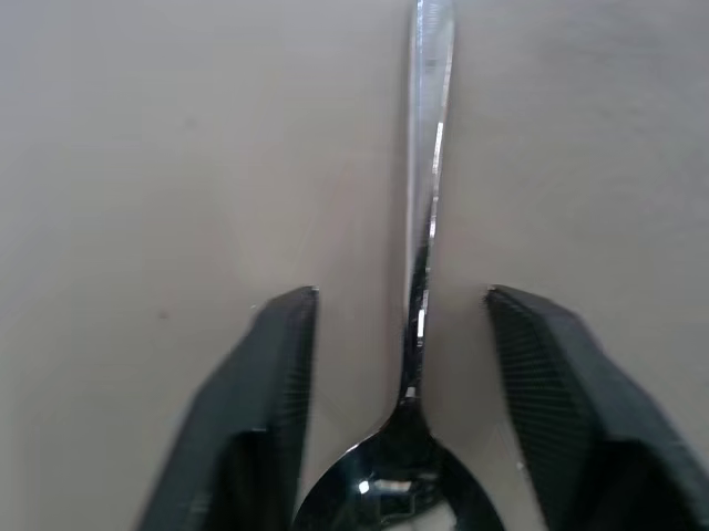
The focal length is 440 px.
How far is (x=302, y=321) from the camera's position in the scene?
0.086 metres

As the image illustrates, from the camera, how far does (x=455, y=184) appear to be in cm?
10.3

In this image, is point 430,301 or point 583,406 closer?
point 583,406

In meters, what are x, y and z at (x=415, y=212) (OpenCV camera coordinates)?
(0.013, -0.012, 0.103)

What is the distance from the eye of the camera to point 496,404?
97 millimetres

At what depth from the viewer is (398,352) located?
10.0cm

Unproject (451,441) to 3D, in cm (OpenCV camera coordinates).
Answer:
(2.0, 3.9, 9.7)

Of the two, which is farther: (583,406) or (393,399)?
(393,399)

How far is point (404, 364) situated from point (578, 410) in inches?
1.64

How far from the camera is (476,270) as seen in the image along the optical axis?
101 millimetres

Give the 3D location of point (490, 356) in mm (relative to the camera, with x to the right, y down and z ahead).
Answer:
(29, 20, 98)

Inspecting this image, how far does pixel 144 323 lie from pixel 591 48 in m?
0.129

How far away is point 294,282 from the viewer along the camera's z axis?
105 mm

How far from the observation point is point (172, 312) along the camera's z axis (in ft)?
0.346

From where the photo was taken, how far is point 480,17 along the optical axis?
10.7 cm

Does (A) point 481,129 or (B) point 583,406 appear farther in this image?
(A) point 481,129

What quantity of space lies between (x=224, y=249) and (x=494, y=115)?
0.073 m

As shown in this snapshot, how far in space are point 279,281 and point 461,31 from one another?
0.248 ft

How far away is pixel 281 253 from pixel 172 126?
45 millimetres

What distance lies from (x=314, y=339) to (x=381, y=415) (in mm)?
23

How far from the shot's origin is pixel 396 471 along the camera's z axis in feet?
0.304
